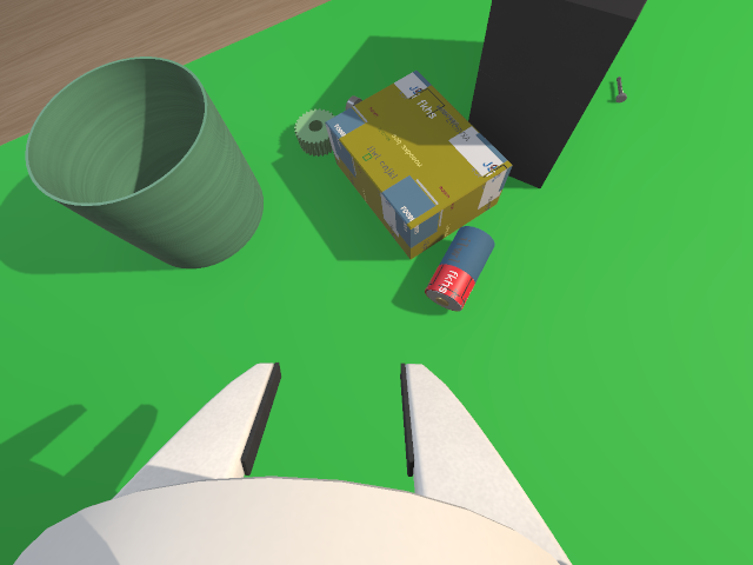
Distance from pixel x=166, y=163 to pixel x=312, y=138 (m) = 0.117
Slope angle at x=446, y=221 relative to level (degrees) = 90
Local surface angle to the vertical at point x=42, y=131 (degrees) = 0
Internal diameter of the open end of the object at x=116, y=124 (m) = 0.100
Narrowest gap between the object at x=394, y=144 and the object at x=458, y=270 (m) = 0.005
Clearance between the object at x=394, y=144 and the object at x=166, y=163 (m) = 0.060
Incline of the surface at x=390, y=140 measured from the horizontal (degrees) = 0
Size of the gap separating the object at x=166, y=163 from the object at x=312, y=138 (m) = 0.043
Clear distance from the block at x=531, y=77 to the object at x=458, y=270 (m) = 0.065
